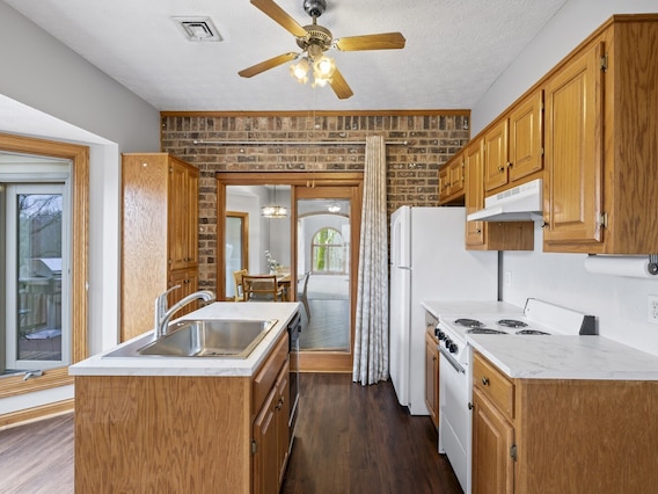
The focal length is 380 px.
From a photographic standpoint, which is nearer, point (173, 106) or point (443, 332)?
point (443, 332)

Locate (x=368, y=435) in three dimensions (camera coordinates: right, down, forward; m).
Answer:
(0.28, 1.33, 2.68)

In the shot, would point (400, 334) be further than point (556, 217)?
Yes

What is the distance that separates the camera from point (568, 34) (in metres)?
2.07

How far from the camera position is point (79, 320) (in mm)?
3153

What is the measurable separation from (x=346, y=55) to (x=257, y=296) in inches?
103

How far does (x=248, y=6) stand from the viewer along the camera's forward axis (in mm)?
2158

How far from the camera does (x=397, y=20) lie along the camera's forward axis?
225 cm

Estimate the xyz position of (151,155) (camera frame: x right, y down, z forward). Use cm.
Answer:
(-146, -75, 319)

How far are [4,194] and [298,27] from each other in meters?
2.64

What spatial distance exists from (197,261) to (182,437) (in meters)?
2.63

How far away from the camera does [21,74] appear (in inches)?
91.1

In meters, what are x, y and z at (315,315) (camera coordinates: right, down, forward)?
(-0.14, 0.75, 4.17)

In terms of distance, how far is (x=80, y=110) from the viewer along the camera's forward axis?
9.16 feet

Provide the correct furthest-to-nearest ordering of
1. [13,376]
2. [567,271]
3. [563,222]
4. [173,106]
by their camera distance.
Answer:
[173,106]
[13,376]
[567,271]
[563,222]

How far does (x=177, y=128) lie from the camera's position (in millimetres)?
3904

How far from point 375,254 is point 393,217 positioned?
0.39 meters

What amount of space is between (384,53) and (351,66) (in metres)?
0.30

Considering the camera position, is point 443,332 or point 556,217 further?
point 443,332

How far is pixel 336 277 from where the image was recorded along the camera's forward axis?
160 inches

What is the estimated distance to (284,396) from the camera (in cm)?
207

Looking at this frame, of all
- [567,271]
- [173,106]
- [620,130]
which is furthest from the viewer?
[173,106]

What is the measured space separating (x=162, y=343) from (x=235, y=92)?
2381 millimetres
